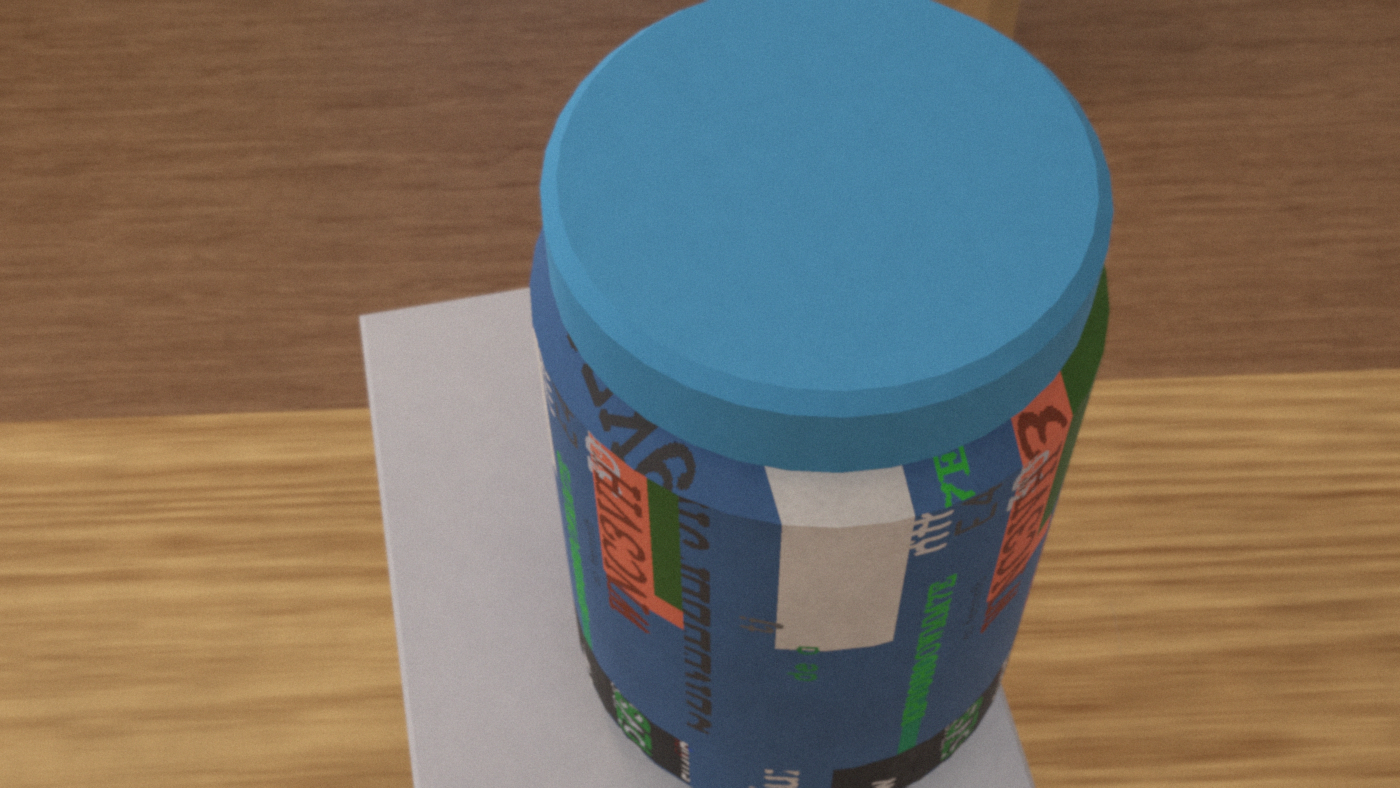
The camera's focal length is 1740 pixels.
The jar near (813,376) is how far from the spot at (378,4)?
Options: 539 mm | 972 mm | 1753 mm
1753 mm
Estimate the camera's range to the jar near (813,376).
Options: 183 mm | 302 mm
183 mm
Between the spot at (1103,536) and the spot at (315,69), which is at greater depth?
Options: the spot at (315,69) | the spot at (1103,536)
the spot at (315,69)
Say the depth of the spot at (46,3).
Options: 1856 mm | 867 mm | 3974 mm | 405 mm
1856 mm
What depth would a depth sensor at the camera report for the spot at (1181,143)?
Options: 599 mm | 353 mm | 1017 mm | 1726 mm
1726 mm
